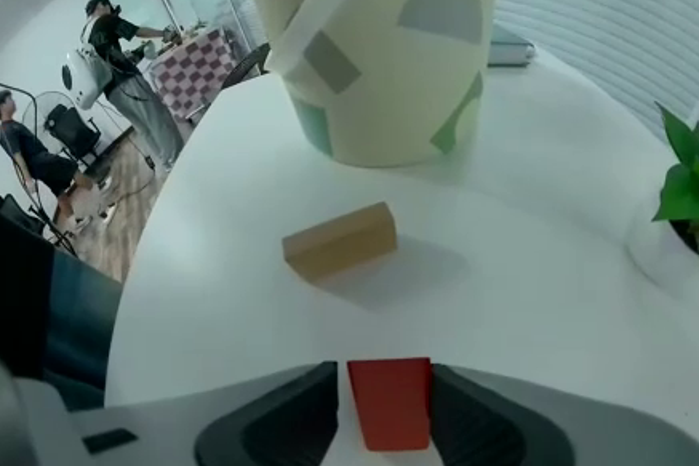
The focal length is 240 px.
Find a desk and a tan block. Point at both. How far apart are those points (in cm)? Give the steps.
Desk: at (555, 311), depth ≈ 11.6 cm
Tan block: at (341, 239), depth ≈ 12.1 cm
Offset across the image ≈ 12.5 cm
Depth offset = 12.1 - 11.6 = 0.5 cm
Straight-line distance = √(offset across the image² + depth offset²) = √(12.5² + 0.5²) = 12.5 cm
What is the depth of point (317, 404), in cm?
8.0
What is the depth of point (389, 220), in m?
0.12
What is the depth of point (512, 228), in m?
0.14
